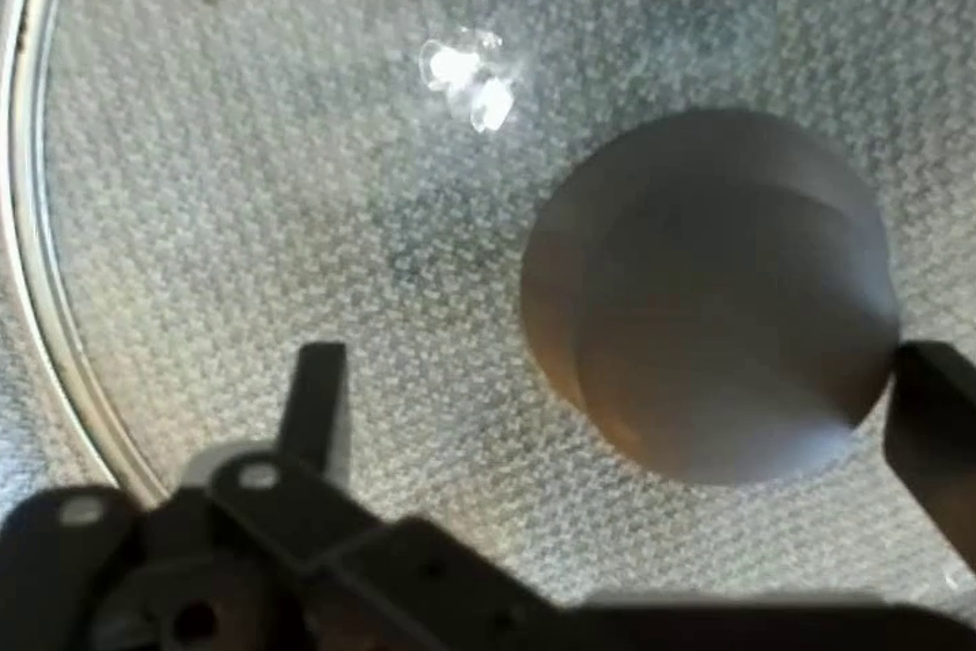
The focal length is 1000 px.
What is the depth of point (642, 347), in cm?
15.3
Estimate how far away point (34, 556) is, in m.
0.099
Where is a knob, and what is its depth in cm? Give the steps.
Position in the image: (708, 305)
Edge pixels: (674, 114), (740, 484)
Span in the image = √((740 - 674)² + (484 - 114)²) = 376 px
Physical span ≈ 6.1 cm
Distance = focal length · physical span / span in the image = 1000 · 6.1 / 376 = 16.2 cm
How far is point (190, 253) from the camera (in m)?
0.208
